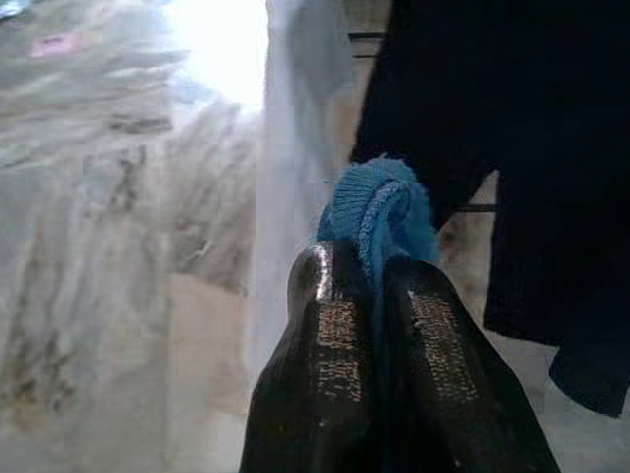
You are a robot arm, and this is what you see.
| distance from camera to the spot at pixel (444, 278) | 7.7 centimetres |
| the spot at pixel (128, 255) / the spot at pixel (116, 179) distance | 25.7 centimetres |
| the spot at pixel (116, 179) z distance from camera | 123.0 centimetres |
| camera-to-spot at pixel (392, 273) distance | 8.1 centimetres |
